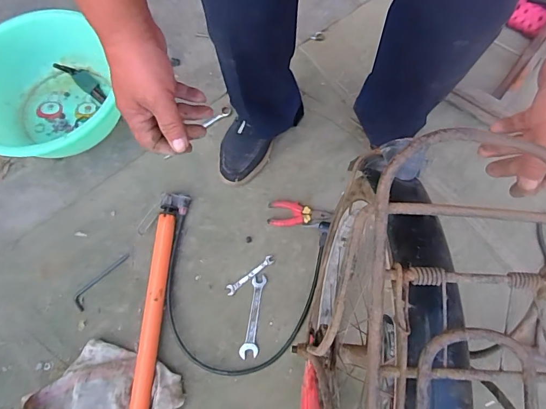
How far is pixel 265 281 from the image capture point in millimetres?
803

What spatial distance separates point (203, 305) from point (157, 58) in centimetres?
54.0

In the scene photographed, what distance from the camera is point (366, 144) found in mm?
886

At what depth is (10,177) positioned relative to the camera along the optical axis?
35.60 inches

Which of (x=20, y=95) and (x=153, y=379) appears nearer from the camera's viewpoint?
(x=153, y=379)

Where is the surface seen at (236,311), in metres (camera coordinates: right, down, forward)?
(-0.072, 0.210, 0.790)

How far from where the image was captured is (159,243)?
81.6cm

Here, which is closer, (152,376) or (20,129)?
(152,376)

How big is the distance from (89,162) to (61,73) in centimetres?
23.0

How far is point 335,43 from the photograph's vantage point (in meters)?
1.016

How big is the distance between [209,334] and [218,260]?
0.145m

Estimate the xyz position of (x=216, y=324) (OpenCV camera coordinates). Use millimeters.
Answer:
(-110, 233, 783)

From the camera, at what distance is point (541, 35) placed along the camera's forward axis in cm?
92.5

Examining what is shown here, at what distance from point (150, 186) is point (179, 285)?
0.225 metres

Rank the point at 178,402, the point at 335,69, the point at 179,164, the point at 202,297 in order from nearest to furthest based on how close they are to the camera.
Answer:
the point at 178,402
the point at 202,297
the point at 179,164
the point at 335,69

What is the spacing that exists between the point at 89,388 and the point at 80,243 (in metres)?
0.296

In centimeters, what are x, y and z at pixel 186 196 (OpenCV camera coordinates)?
(-18.1, -1.8, 85.1)

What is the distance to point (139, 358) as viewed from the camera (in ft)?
2.438

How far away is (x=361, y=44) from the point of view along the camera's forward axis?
1006 mm

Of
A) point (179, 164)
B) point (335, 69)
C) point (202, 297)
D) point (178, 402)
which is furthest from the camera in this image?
point (335, 69)

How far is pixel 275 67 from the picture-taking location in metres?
0.661

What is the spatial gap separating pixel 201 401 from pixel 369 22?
37.87 inches

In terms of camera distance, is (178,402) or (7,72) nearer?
(178,402)
